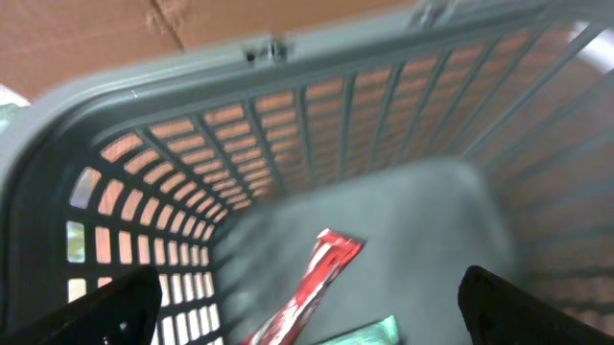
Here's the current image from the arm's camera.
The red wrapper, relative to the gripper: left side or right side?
right
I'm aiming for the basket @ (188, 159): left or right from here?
left
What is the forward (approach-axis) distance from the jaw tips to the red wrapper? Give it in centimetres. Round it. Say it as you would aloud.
twenty-two centimetres
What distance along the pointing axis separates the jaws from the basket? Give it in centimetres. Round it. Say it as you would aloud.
sixteen centimetres
